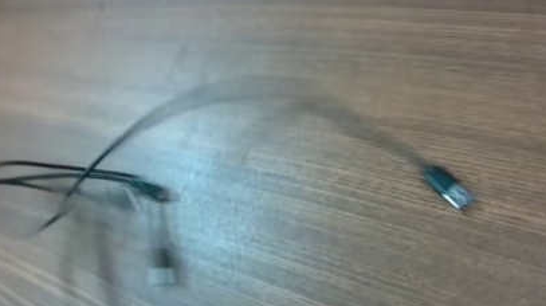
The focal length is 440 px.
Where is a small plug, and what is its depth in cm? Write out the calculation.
Pixel: (442, 180)
Edge pixels: (427, 167), (465, 205)
Apparent size = √((465 − 427)² + (205 − 167)²) = 54 px
Actual size ≈ 3.4 cm
Depth = focal length × actual size / apparent size = 440 × 3.4 / 54 = 27.7 cm
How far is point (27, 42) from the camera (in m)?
0.499
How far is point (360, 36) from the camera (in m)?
0.342
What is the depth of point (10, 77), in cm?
49.1
